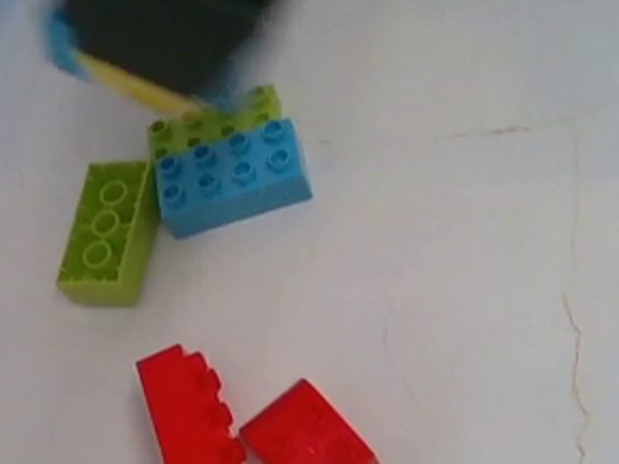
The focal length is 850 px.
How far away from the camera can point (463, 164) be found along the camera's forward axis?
364mm

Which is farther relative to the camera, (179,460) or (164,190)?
(164,190)

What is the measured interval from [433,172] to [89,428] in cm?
17.7

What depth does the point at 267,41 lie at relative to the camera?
42.9 cm

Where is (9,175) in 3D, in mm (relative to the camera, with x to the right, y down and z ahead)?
(-154, -31, 426)

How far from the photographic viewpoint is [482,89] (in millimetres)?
383

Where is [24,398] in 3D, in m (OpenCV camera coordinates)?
(-0.124, 0.072, 0.352)

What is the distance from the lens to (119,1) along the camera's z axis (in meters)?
0.209

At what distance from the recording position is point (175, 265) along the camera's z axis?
37.1cm

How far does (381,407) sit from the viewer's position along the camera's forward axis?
31.5 cm

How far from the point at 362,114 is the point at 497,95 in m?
0.056

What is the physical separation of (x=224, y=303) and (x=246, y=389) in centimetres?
4.1

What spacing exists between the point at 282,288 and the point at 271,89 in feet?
0.331

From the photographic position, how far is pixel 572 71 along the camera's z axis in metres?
0.377

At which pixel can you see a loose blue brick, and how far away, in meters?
(233, 179), 0.364 meters

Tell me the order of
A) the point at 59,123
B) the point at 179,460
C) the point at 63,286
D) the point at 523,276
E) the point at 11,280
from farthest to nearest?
the point at 59,123, the point at 11,280, the point at 63,286, the point at 523,276, the point at 179,460

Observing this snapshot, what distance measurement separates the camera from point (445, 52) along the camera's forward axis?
1.308ft

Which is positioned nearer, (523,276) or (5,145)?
(523,276)
